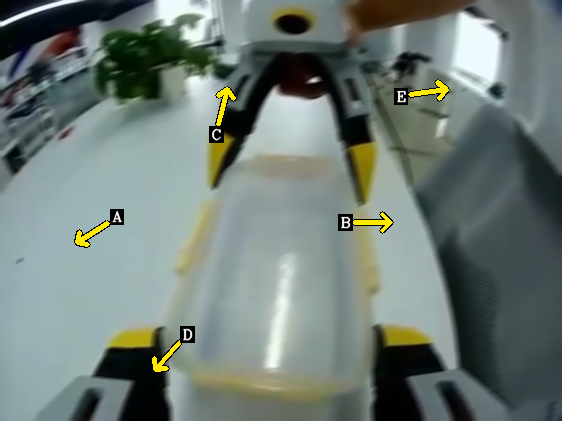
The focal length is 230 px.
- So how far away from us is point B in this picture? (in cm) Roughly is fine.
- Close to 25 centimetres.
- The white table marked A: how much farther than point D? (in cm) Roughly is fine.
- Something like 16 centimetres.
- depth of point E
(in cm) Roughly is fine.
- I'd say 240 centimetres.
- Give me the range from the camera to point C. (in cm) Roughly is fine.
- 18 centimetres from the camera.
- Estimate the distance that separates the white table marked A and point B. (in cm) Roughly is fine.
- That's roughly 40 centimetres.
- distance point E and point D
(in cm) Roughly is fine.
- It comes to 390 centimetres.
